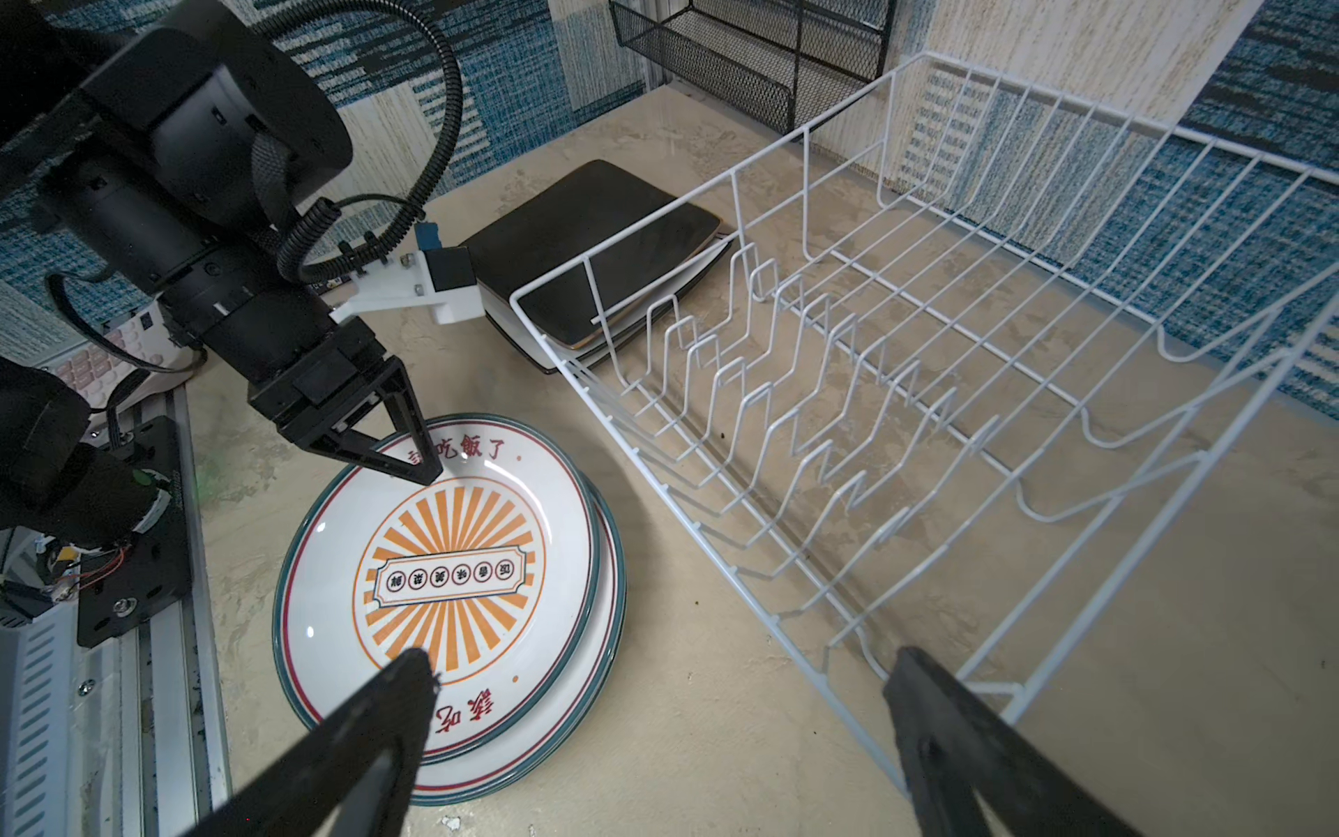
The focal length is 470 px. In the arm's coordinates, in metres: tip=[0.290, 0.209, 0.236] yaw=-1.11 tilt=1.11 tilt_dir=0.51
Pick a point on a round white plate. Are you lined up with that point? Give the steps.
Round white plate: at (457, 568)
Where the gripper would land if lowered straight down: (695, 751)
Error right in the image ~ -0.157 m
Error up in the image ~ 0.098 m
Image right, in the arm's axes = (cos(yaw), sin(yaw)) = (cos(-1.11), sin(-1.11)) = (0.445, -0.896)
Image up, in the arm's axes = (-sin(yaw), cos(yaw)) = (0.896, 0.445)
Move = error right * image right + error up * image up = -0.157 * (0.445, -0.896) + 0.098 * (0.896, 0.445) = (0.018, 0.184) m
Goal = tip + move = (0.290, 0.209) + (0.018, 0.184) = (0.308, 0.393) m
Length of the move = sqrt(0.018**2 + 0.184**2) = 0.185 m
Lined up (within 0.02 m)? 0.185 >= 0.02, so no
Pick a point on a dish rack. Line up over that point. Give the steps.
Dish rack: at (927, 413)
Where the gripper would land if lowered straight down: (695, 751)
Error right in the image ~ 0.184 m
Error up in the image ~ 0.192 m
Image right, in the arm's axes = (cos(yaw), sin(yaw)) = (cos(-1.11), sin(-1.11)) = (0.445, -0.896)
Image up, in the arm's axes = (-sin(yaw), cos(yaw)) = (0.896, 0.445)
Move = error right * image right + error up * image up = 0.184 * (0.445, -0.896) + 0.192 * (0.896, 0.445) = (0.254, -0.079) m
Goal = tip + move = (0.290, 0.209) + (0.254, -0.079) = (0.544, 0.130) m
Length of the move = sqrt(0.254**2 + (-0.079)**2) = 0.266 m
Lined up before the move (within 0.02 m)? 0.266 >= 0.02, so no
